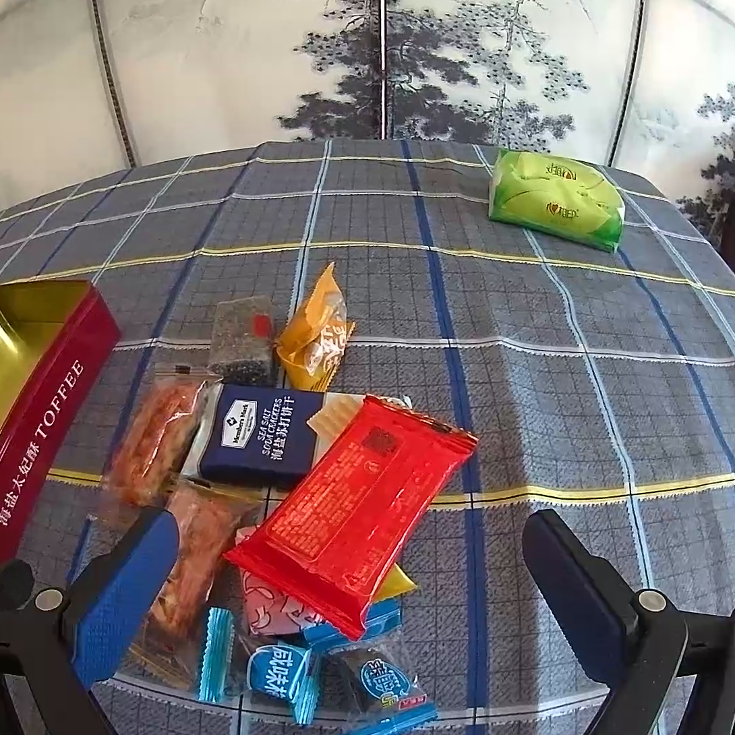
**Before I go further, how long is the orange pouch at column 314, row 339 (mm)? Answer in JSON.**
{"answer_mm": 67}

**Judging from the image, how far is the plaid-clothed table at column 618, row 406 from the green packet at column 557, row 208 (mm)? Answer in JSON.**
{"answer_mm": 201}

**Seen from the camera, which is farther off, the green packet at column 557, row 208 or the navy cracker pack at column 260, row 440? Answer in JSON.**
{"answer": "green packet"}

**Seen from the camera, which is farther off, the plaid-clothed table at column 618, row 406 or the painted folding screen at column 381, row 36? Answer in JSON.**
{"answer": "painted folding screen"}

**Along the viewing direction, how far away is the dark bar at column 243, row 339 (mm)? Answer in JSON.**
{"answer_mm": 240}

